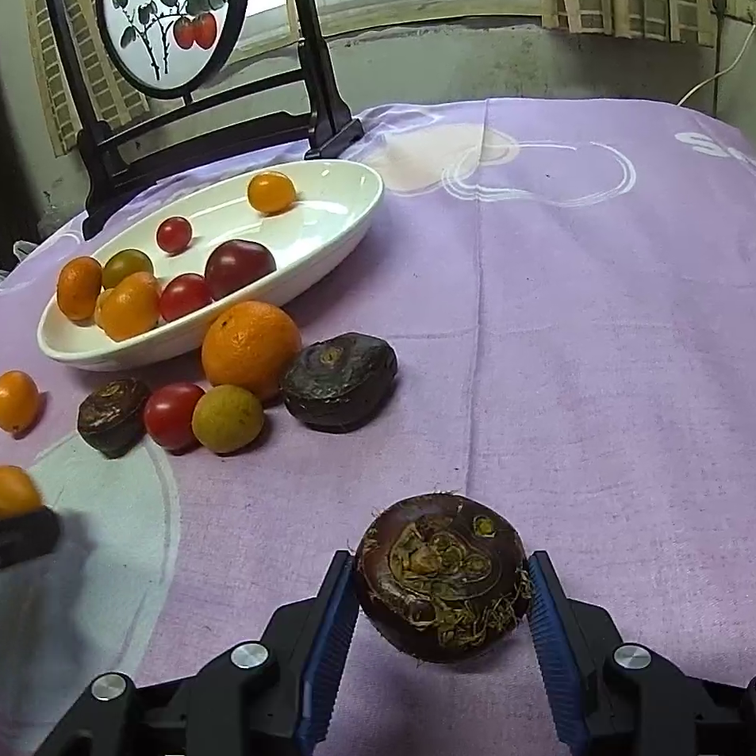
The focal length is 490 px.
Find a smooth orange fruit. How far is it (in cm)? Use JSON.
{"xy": [252, 342], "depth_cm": 18.4}
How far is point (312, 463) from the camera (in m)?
0.179
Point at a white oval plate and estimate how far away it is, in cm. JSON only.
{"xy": [323, 202], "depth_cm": 32.8}
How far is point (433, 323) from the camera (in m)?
0.224
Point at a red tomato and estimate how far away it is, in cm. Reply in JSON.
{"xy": [169, 410], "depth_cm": 17.8}
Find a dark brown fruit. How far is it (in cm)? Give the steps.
Pixel: (442, 578)
Endpoints: (358, 594), (524, 560)
Apparent span = √((524 - 358)² + (594 - 560)²) = 169 px
Actual span ≈ 4.0 cm
Distance = focal length · actual span / apparent span = 490 · 4.0 / 169 = 11.6 cm
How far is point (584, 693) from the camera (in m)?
0.070
